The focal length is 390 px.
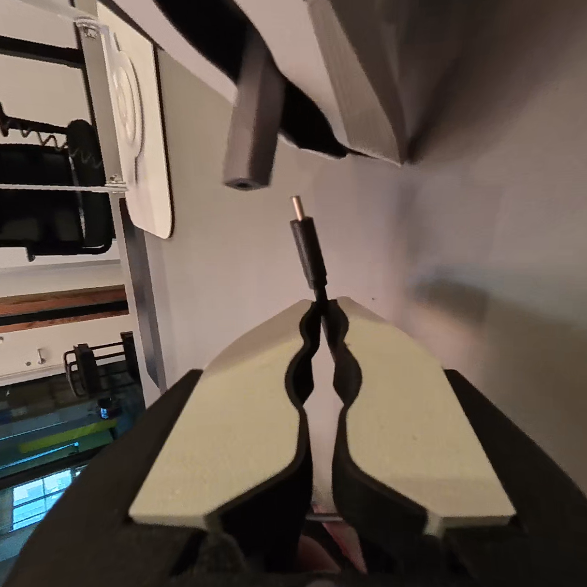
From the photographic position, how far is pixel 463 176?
4.59 inches

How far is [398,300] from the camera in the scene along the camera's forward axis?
14.5 centimetres

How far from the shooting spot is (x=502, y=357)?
0.364 ft

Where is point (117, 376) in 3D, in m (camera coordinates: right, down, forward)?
(-1.249, 0.631, 2.889)

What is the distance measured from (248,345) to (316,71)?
0.068m

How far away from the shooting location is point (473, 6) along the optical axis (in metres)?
0.110

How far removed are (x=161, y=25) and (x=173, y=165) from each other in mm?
232

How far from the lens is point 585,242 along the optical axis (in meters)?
0.090

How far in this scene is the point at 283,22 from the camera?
0.293ft

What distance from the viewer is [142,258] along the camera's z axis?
19.68 inches

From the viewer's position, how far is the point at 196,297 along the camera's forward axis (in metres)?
0.348

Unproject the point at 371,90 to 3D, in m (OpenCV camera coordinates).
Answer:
(0.020, -0.050, 0.103)

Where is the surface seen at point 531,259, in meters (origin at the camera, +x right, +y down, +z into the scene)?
(0.065, -0.008, 0.101)

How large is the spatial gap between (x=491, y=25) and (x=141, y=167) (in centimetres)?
36.3

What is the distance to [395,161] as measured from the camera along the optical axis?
5.12 inches
